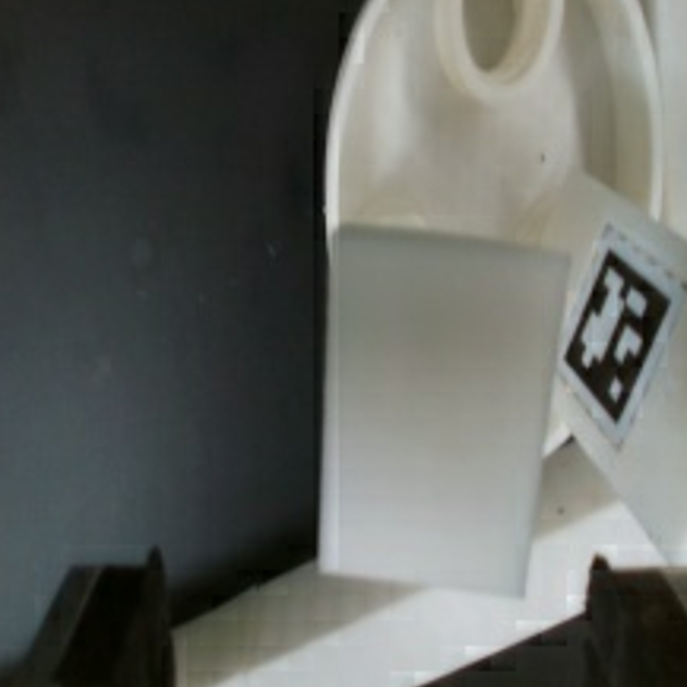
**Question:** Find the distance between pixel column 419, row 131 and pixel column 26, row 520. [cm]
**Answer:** 16.9 centimetres.

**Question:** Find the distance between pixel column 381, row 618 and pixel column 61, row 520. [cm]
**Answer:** 12.5 centimetres.

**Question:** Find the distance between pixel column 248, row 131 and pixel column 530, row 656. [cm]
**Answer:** 16.3 centimetres.

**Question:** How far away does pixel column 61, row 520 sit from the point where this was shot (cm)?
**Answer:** 19.4 centimetres.

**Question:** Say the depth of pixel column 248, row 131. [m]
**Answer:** 0.172 metres.

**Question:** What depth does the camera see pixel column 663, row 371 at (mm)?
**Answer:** 111 millimetres.

